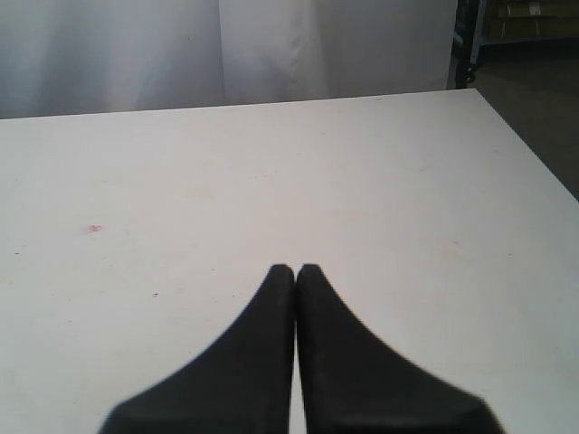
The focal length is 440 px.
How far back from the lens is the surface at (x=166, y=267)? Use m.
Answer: 0.394
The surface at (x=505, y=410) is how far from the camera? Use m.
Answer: 0.270
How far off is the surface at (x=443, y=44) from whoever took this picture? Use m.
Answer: 0.797
